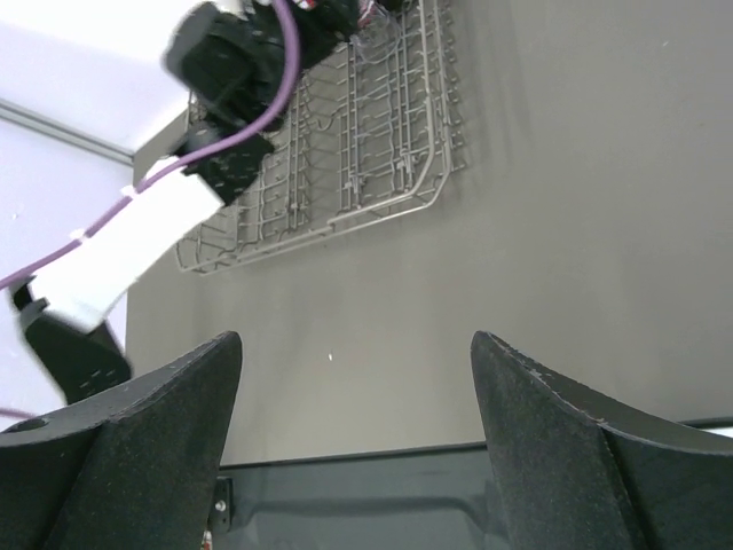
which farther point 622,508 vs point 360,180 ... Point 360,180
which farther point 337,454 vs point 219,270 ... Point 219,270
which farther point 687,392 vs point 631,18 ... Point 631,18
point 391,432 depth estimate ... 50.4 centimetres
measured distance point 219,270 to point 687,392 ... 65.2 centimetres
